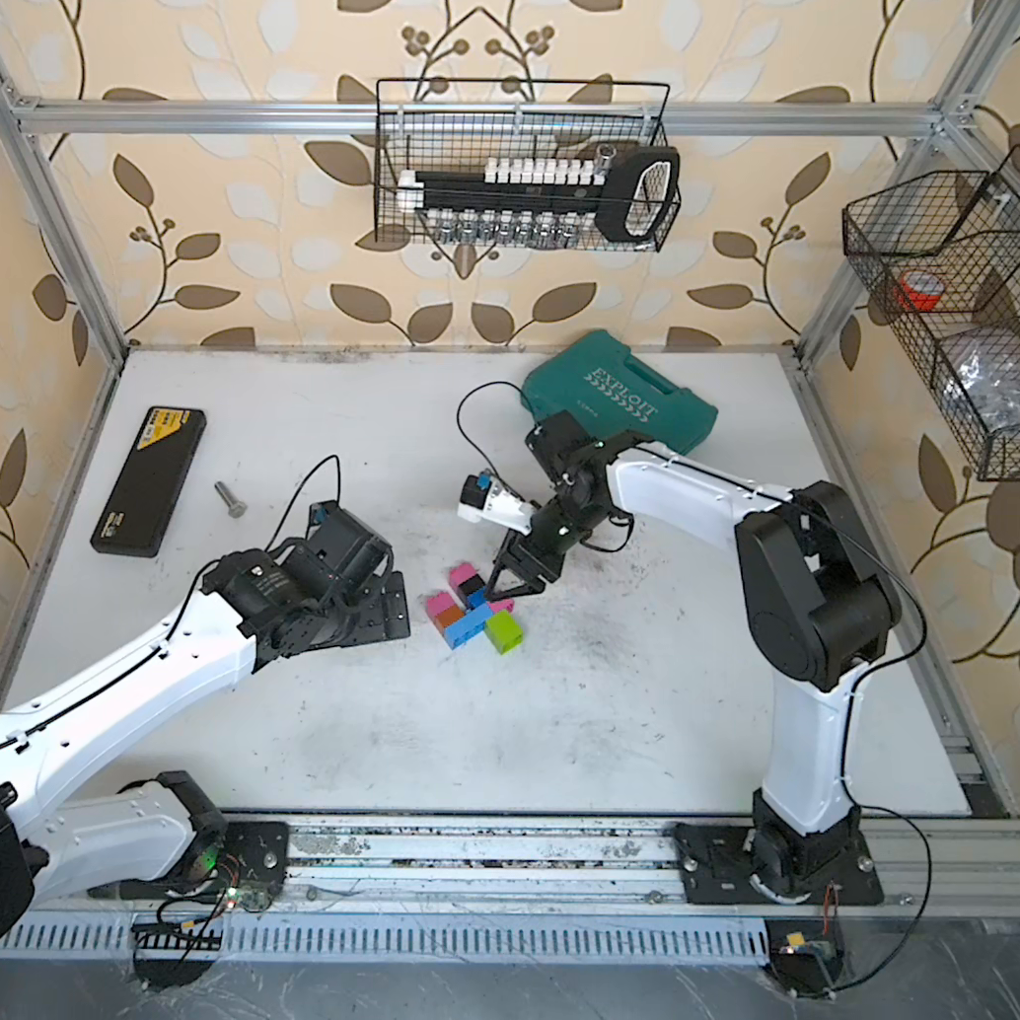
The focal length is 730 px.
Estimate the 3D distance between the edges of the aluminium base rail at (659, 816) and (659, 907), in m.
0.08
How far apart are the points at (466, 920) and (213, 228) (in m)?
0.93
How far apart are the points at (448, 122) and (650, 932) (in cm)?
92.9
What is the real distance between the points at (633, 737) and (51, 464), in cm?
89.0
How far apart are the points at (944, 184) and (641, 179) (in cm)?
43.2
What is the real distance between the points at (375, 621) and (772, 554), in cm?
36.5
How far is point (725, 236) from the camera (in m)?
1.10
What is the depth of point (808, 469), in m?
1.08
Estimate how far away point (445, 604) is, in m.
0.92
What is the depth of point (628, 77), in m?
0.92
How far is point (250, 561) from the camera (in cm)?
57.1
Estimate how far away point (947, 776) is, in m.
0.81
